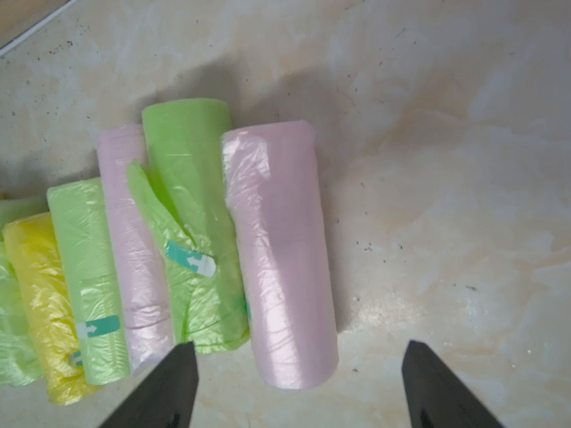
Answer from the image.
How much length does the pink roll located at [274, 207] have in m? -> Approx. 0.126 m
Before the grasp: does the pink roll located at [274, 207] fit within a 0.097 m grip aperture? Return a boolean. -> True
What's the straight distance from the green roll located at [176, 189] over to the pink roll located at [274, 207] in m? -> Approx. 0.057 m
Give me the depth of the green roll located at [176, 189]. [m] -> Approx. 0.157 m
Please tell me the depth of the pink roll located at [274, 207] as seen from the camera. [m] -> Approx. 0.143 m
